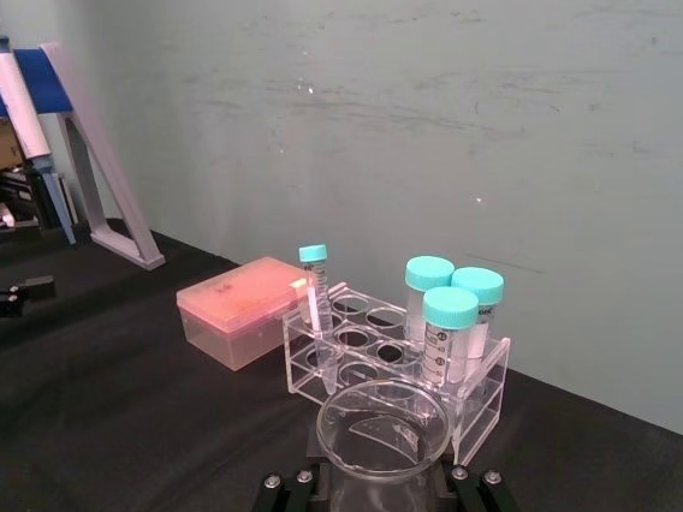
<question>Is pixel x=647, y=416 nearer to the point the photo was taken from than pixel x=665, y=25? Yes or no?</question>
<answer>No</answer>
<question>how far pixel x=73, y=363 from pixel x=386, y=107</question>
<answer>About 0.547 metres apart.</answer>
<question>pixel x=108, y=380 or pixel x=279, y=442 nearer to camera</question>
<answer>Pixel x=279, y=442 is closer.</answer>
